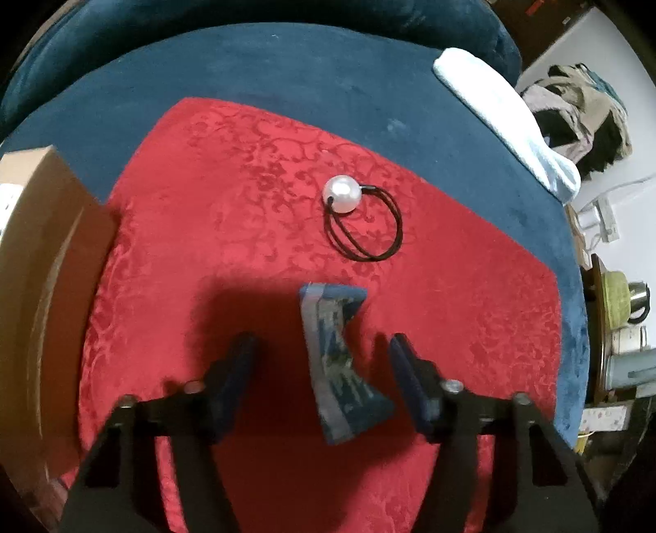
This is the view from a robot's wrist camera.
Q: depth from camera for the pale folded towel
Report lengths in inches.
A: Roughly 11.2 inches
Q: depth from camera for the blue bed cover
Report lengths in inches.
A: Roughly 7.6 inches
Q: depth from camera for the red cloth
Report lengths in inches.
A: Roughly 5.6 inches
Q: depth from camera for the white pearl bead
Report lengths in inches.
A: Roughly 5.7 inches
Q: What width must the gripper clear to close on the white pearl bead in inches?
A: Roughly 0.9 inches
